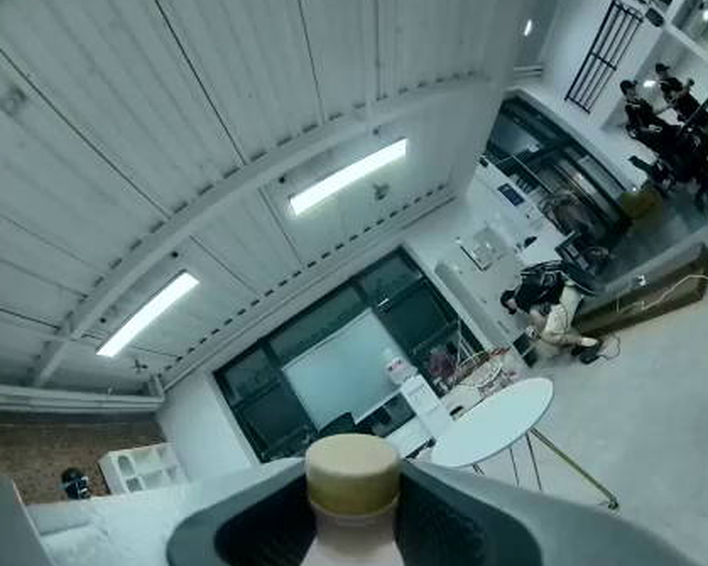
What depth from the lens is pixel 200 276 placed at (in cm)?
245.6

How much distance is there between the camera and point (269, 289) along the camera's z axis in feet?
11.299

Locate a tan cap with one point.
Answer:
(352,477)

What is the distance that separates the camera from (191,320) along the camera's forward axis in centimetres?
283.5

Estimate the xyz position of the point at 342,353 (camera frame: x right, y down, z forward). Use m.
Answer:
(-0.172, 0.999, 3.515)

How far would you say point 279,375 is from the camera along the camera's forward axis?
134.74 inches

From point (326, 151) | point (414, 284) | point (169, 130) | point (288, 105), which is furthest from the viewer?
point (414, 284)

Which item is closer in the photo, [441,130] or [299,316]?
[441,130]

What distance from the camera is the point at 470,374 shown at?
297.7 cm

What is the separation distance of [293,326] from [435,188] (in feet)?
10.021

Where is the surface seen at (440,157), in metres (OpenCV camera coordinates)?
(1.142, -1.728, 3.323)

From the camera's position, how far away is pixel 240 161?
1864 mm

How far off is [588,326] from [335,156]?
10.420 ft

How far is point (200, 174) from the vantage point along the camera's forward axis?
173.1cm

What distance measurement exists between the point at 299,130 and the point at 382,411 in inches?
128.68

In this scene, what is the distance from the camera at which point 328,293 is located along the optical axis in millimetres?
3919

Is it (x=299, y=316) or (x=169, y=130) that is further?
(x=299, y=316)

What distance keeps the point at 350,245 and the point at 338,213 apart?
0.683m
